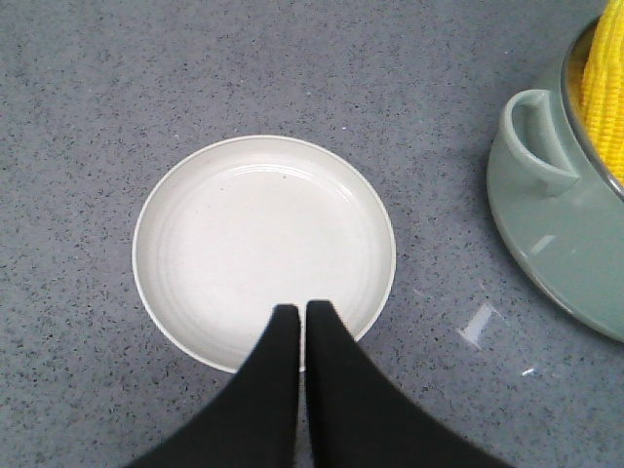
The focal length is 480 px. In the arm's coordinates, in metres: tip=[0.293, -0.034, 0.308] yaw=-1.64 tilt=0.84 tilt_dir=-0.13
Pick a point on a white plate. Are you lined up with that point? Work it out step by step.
White plate: pixel (264, 249)
Going straight down, the gripper lands at: (267, 410)
Offset right in the image: about -0.006 m
Offset up in the image: about 0.115 m
Image right, in the arm's axes = (cos(yaw), sin(yaw)) = (cos(-1.64), sin(-1.64)) = (-0.069, -0.998)
Image up, in the arm's axes = (-sin(yaw), cos(yaw)) = (0.998, -0.069)
Move = offset right * image right + offset up * image up = -0.006 * (-0.069, -0.998) + 0.115 * (0.998, -0.069) = (0.115, -0.002) m
Goal = tip + move = (0.293, -0.034) + (0.115, -0.002) = (0.408, -0.036) m
Distance to move = sqrt(0.115^2 + (-0.002)^2) = 0.115 m
Lined up (within 0.02 m)? 0.115 >= 0.02, so no
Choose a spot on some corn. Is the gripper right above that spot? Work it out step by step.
Corn: pixel (606, 88)
Going straight down, the gripper lands at: (267, 410)
Offset right in the image: about 0.210 m
Offset up in the image: about 0.188 m
Image right, in the arm's axes = (cos(yaw), sin(yaw)) = (cos(-1.64), sin(-1.64)) = (-0.069, -0.998)
Image up, in the arm's axes = (-sin(yaw), cos(yaw)) = (0.998, -0.069)
Move = offset right * image right + offset up * image up = 0.210 * (-0.069, -0.998) + 0.188 * (0.998, -0.069) = (0.173, -0.223) m
Goal = tip + move = (0.293, -0.034) + (0.173, -0.223) = (0.466, -0.257) m
Distance to move = sqrt(0.173^2 + (-0.223)^2) = 0.282 m
Lined up (within 0.02 m)? 0.282 >= 0.02, so no
